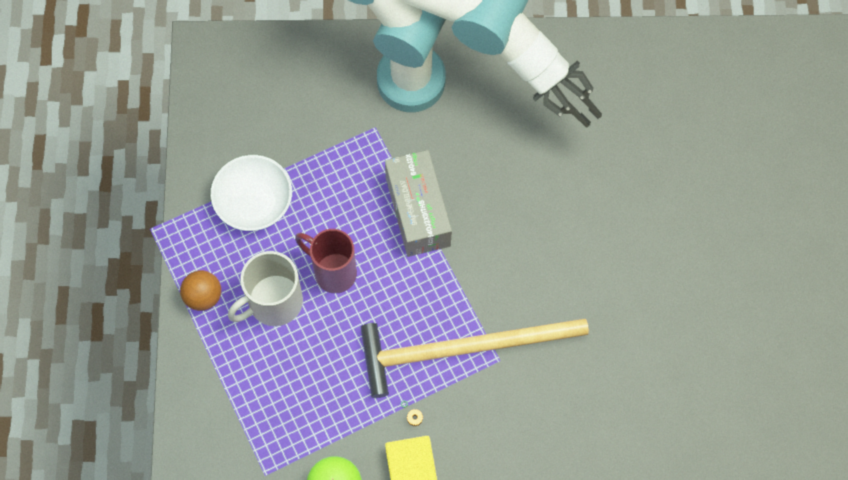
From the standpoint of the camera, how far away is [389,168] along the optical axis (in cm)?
215.0

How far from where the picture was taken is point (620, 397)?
6.916 ft

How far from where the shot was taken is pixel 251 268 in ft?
6.831

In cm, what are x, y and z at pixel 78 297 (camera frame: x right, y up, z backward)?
(-75.1, -12.5, -305.9)

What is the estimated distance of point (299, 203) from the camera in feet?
7.239

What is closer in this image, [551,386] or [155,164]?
[551,386]

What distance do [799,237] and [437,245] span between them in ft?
1.859

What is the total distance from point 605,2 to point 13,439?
5.441 feet

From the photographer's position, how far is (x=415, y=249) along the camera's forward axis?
215.3 cm

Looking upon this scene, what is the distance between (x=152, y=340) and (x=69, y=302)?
20.4 cm

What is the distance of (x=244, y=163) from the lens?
2.197 m

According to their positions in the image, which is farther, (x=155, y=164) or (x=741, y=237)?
(x=155, y=164)

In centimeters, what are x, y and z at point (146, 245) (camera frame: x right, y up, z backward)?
(-61.1, -1.2, -310.1)

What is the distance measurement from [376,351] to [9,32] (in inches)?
63.40

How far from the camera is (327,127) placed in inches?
88.63

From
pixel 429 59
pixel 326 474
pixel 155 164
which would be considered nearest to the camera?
pixel 326 474

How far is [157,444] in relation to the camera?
207.6 cm
